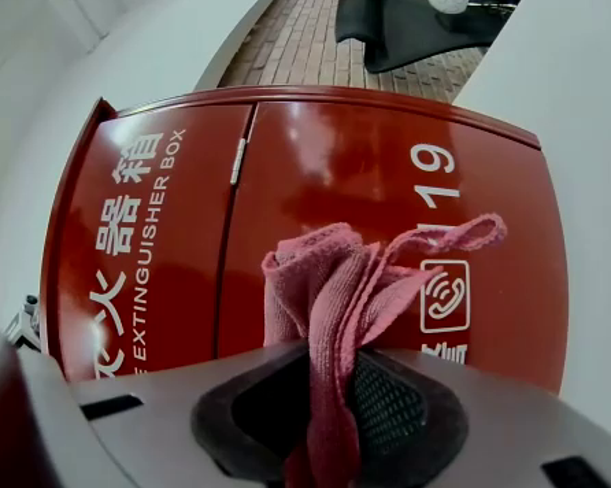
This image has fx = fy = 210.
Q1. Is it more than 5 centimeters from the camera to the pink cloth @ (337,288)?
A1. yes

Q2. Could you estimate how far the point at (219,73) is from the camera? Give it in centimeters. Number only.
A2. 65.0

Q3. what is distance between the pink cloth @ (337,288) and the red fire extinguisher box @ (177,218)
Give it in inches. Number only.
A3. 4.7

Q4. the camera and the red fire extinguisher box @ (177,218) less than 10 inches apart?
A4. yes

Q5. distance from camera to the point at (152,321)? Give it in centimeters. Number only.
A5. 12.5

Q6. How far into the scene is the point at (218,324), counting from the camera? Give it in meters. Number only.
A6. 0.123

